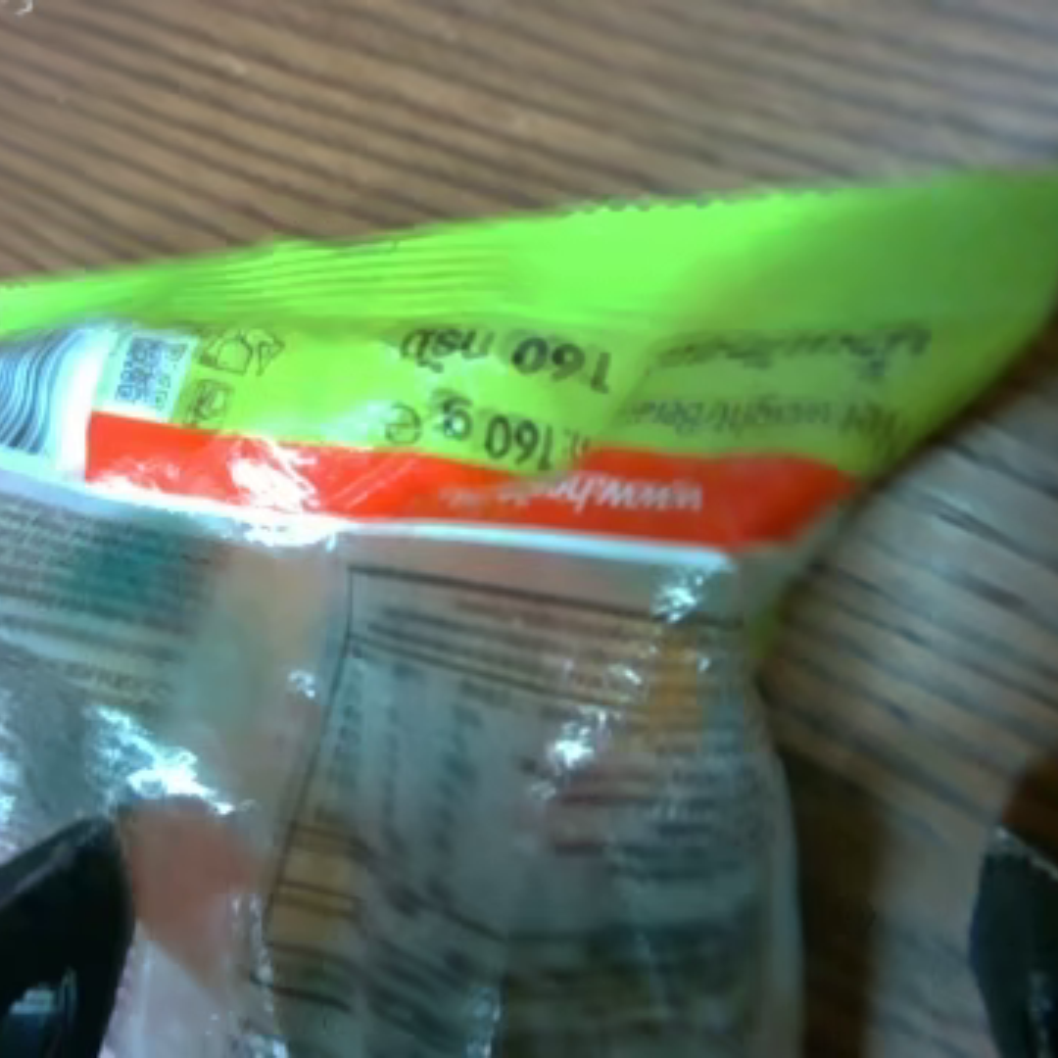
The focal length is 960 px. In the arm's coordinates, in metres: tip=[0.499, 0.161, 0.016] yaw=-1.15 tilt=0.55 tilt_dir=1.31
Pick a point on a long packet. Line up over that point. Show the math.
Long packet: at (351, 518)
Spot straight below the gripper: (558, 863)
Gap right in the picture: about -0.023 m
Gap up in the picture: about 0.034 m
Picture right, in the arm's axes = (cos(yaw), sin(yaw)) = (cos(-1.15), sin(-1.15)) = (0.408, -0.913)
Picture up, in the arm's axes = (-sin(yaw), cos(yaw)) = (0.913, 0.408)
Move = gap right * picture right + gap up * picture up = -0.023 * (0.408, -0.913) + 0.034 * (0.913, 0.408) = (0.022, 0.035) m
New position = tip + move = (0.499, 0.161) + (0.022, 0.035) = (0.521, 0.196) m
Length of the move = sqrt(0.022^2 + 0.035^2) = 0.041 m
Already lined up (within 0.02 m)? 0.041 >= 0.02, so no
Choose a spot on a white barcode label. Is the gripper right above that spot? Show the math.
White barcode label: at (148, 368)
Spot straight below the gripper: (558, 863)
Gap right in the picture: about -0.050 m
Gap up in the picture: about 0.051 m
Picture right, in the arm's axes = (cos(yaw), sin(yaw)) = (cos(-1.15), sin(-1.15)) = (0.408, -0.913)
Picture up, in the arm's axes = (-sin(yaw), cos(yaw)) = (0.913, 0.408)
Move = gap right * picture right + gap up * picture up = -0.050 * (0.408, -0.913) + 0.051 * (0.913, 0.408) = (0.026, 0.066) m
New position = tip + move = (0.499, 0.161) + (0.026, 0.066) = (0.525, 0.227) m
Length of the move = sqrt(0.026^2 + 0.066^2) = 0.071 m
Lined up (within 0.02 m)? 0.071 >= 0.02, so no
